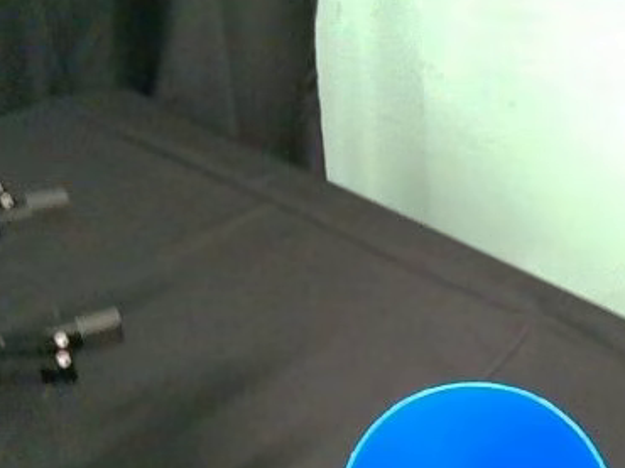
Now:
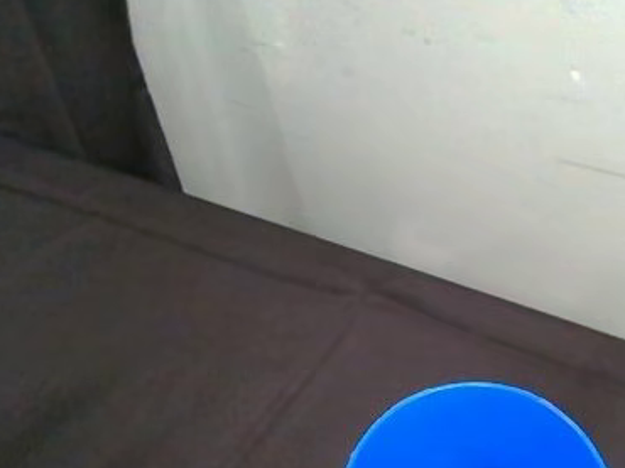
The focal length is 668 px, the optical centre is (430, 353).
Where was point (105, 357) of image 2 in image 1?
[279, 336]
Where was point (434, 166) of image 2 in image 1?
[581, 203]
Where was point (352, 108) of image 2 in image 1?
[507, 137]
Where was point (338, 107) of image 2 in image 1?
[494, 134]
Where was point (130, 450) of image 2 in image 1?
[303, 429]
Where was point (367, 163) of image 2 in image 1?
[510, 191]
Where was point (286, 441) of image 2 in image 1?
hidden
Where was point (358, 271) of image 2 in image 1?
[528, 291]
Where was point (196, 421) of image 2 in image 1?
[367, 411]
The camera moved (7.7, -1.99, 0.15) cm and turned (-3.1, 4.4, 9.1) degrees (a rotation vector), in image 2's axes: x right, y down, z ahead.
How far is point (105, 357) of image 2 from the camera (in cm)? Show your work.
In image 1: (279, 336)
Lens distortion: small
With the camera's turn undone = (279, 336) rotated by (3.1, -4.4, -9.1) degrees = (220, 328)
Shift in x = 220 - 105 = 115 px
Pixels from centre = 220 - 430 = -210 px
Depth = (focal length * move right - pixels from centre * move ahead) / shift = (668 * 7.7 - (-210) * 0.15) / 115 = (5143.6 - (-31.5)) / 115 = 5175.1 / 115 = 45.0 cm
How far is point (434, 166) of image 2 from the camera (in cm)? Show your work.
In image 1: (581, 203)
Lens distortion: small
With the camera's turn undone = (581, 203) rotated by (3.1, -4.4, -9.1) degrees = (502, 149)
Shift in x = 502 - 434 = 68 px
Pixels from centre = 502 - 430 = 72 px
Depth = (focal length * move right - pixels from centre * move ahead) / shift = (668 * 7.7 - 72 * 0.15) / 68 = (5143.6 - 10.8) / 68 = 5132.8 / 68 = 75.5 cm
